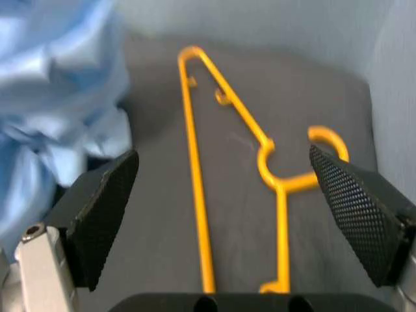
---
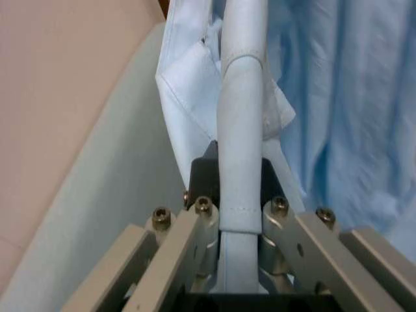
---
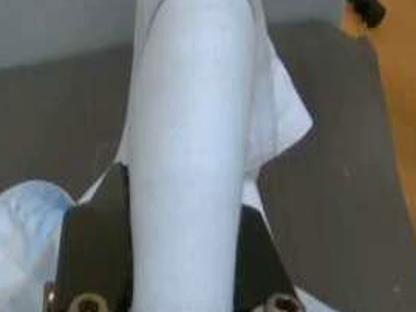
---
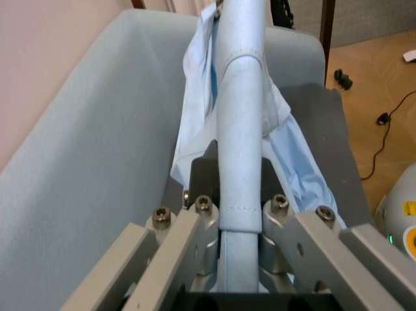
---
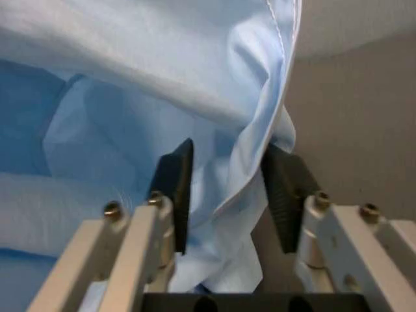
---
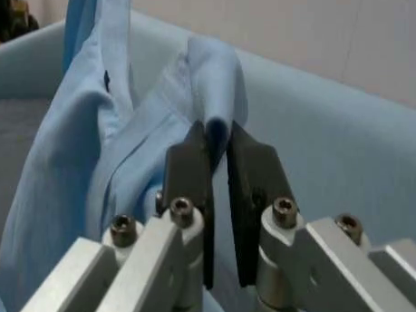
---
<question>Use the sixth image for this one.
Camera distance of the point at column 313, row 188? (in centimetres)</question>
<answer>56.4 cm.</answer>
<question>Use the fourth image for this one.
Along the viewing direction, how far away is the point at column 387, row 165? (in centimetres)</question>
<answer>95.1 cm.</answer>
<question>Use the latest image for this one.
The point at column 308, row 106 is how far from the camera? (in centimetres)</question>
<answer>58.0 cm.</answer>
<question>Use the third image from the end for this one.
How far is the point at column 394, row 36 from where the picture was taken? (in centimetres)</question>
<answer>133.5 cm.</answer>
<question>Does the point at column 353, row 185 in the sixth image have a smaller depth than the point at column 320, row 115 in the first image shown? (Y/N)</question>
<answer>N.</answer>
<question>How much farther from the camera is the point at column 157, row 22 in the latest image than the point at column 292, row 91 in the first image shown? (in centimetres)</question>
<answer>75.4 cm.</answer>
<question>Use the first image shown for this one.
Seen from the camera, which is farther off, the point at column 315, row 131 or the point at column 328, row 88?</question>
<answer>The point at column 328, row 88.</answer>
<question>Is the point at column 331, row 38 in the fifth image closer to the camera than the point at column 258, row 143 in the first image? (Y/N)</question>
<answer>N.</answer>
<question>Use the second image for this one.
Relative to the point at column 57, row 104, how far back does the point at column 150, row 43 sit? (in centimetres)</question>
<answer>26.0 cm.</answer>
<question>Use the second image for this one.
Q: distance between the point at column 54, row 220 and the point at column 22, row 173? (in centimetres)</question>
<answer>8.5 cm.</answer>
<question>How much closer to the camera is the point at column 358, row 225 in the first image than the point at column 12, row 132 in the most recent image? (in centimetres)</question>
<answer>92.2 cm.</answer>
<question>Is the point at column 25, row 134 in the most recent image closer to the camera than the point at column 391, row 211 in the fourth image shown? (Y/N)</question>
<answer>N.</answer>
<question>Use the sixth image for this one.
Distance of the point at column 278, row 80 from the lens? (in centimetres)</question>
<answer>64.9 cm.</answer>
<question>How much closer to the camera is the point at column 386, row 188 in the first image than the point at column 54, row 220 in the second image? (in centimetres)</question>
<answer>32.8 cm.</answer>
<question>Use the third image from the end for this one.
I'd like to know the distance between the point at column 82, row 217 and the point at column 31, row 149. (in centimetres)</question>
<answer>14.1 cm.</answer>
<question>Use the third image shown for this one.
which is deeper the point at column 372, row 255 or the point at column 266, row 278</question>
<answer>The point at column 372, row 255.</answer>
